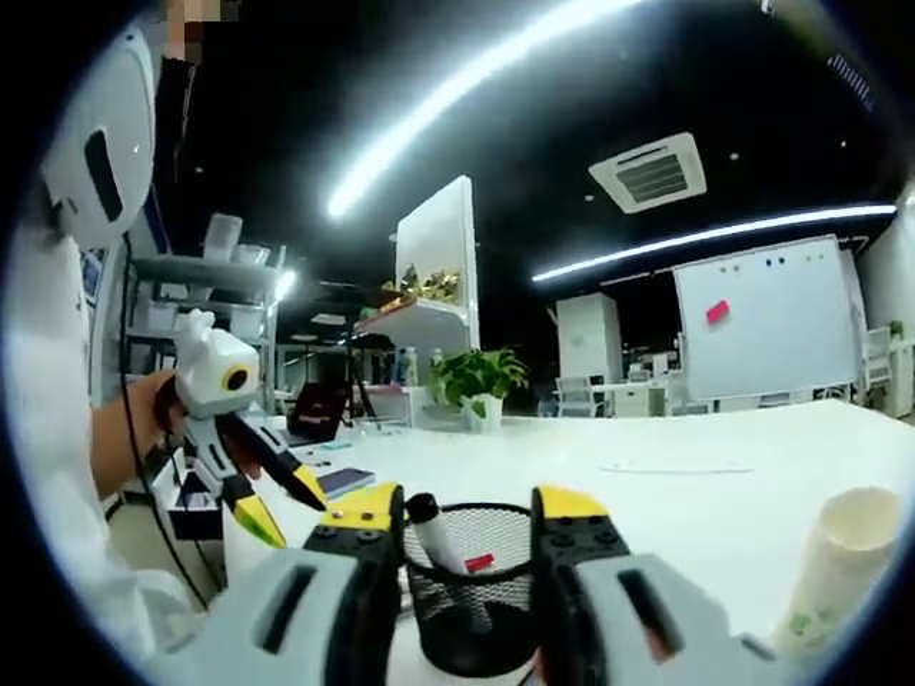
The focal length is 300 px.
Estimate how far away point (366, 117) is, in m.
1.732
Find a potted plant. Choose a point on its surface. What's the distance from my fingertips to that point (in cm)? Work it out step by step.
Where the fingertips would meet: at (496, 466), depth ~ 12.8 cm
Potted plant: at (475, 379), depth ~ 104.7 cm
Ahead = object depth - fingertip depth = 104.7 - 12.8 = 91.9 cm
Right of the fingertips ~ 0.3 cm
Down from the fingertips ~ 6.9 cm
Straight-line distance = sqrt(ahead**2 + right**2 + down**2) = sqrt(91.9**2 + 0.3**2 + 6.9**2) = 92.2 cm
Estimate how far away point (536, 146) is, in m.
2.079
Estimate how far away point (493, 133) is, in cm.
196.1
